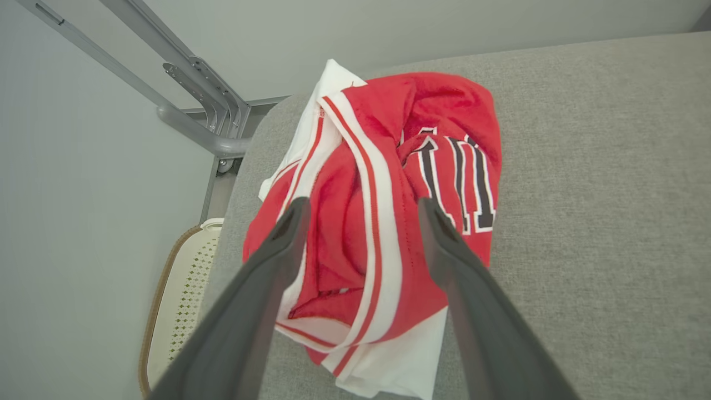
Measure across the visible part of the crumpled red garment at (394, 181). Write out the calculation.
Actual size ≈ 20.5 cm
Edges: (318, 365), (440, 73)
Size in the image = √((440 - 318)² + (365 - 73)²) = 316 px
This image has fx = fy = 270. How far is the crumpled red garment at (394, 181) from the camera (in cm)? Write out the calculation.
Depth = focal length · actual size / size in the image = 270 · 20.5 / 316 = 17.5 cm
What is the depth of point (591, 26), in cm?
42.6
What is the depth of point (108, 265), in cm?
41.9
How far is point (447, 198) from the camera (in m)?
0.131
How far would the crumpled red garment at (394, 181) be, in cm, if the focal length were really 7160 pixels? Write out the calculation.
Depth = focal length · actual size / size in the image = 7160 · 20.5 / 316 = 464.5 cm
